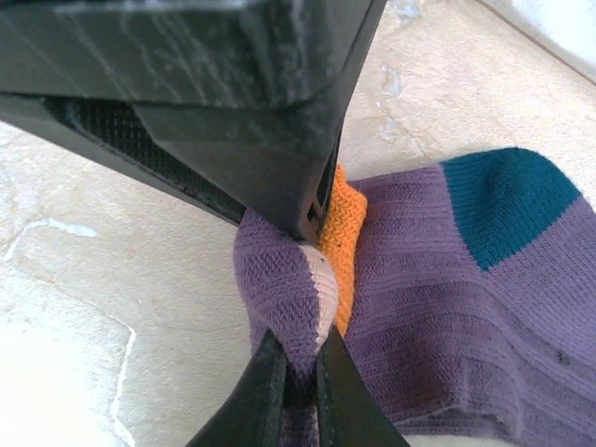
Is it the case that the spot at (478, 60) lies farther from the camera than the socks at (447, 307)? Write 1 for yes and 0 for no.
1
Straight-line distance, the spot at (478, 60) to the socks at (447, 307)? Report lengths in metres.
0.121 metres
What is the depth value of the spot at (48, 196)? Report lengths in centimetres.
11.7 centimetres
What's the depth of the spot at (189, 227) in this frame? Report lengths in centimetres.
12.3 centimetres
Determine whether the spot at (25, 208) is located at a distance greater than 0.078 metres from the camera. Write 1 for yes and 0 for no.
1
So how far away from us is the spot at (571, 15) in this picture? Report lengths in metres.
0.165 metres
